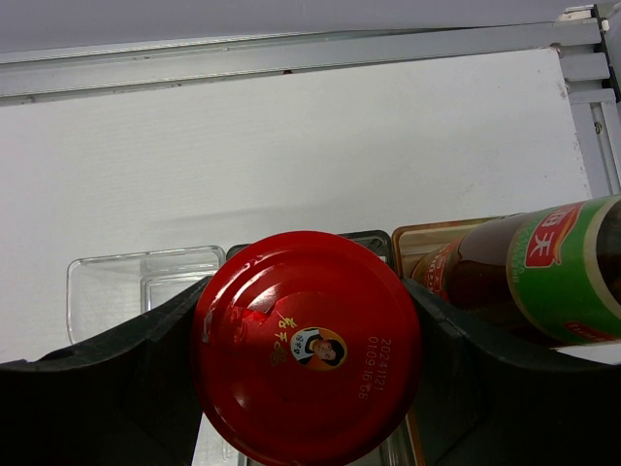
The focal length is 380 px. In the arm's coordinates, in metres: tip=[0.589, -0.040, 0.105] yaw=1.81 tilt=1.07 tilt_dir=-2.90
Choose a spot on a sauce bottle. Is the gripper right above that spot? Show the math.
Sauce bottle: pixel (543, 272)
Where the gripper would land: (307, 285)
Error right in the picture ≈ 0.064 m
Error up in the picture ≈ -0.001 m
Picture right, in the arm's axes = (cos(yaw), sin(yaw)) = (cos(1.81), sin(1.81)) = (-0.237, 0.972)
Picture up, in the arm's axes = (-sin(yaw), cos(yaw)) = (-0.972, -0.237)
Move = error right · picture right + error up · picture up = 0.064 · (-0.237, 0.972) + (-0.001) · (-0.972, -0.237) = (-0.014, 0.062) m
Target = tip + move = (0.589, -0.040) + (-0.014, 0.062) = (0.575, 0.022) m
Length of the move = √((-0.014)² + 0.062²) = 0.064 m
Lined up (within 0.02 m)? 0.064 ≥ 0.02, so no
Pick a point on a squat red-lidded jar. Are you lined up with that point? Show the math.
Squat red-lidded jar: pixel (306, 340)
Where the gripper would land: (307, 285)
Error right in the picture ≈ 0.001 m
Error up in the picture ≈ -0.018 m
Picture right, in the arm's axes = (cos(yaw), sin(yaw)) = (cos(1.81), sin(1.81)) = (-0.237, 0.972)
Picture up, in the arm's axes = (-sin(yaw), cos(yaw)) = (-0.972, -0.237)
Move = error right · picture right + error up · picture up = 0.001 · (-0.237, 0.972) + (-0.018) · (-0.972, -0.237) = (0.017, 0.005) m
Target = tip + move = (0.589, -0.040) + (0.017, 0.005) = (0.606, -0.035) m
Length of the move = √(0.017² + 0.005²) = 0.018 m
Lined up (within 0.02 m)? 0.018 < 0.02, so yes
